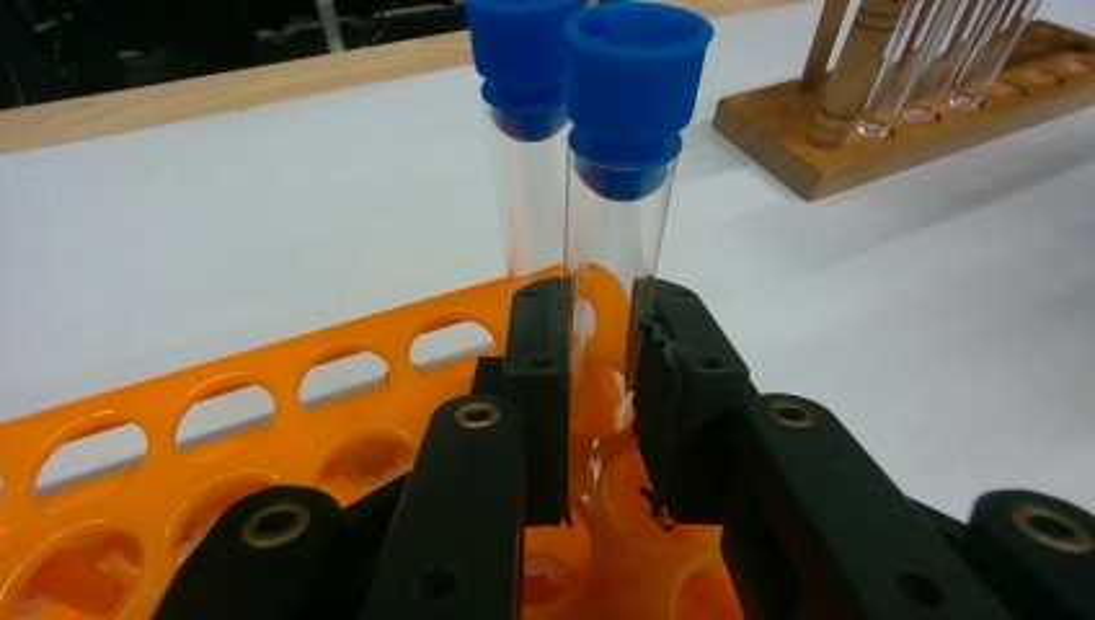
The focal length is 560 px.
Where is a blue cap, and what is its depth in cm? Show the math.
Location: (621, 104)
Edges: (569, 100), (695, 100)
Size in the image = 695 - 569 = 126 px
Physical size: about 1.3 cm
Depth = focal length * physical size / size in the image = 560 * 1.3 / 126 = 5.8 cm
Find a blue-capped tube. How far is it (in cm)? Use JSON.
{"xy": [515, 27], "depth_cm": 6.2}
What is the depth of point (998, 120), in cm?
26.0
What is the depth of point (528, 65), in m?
0.065
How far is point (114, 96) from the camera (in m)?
0.332
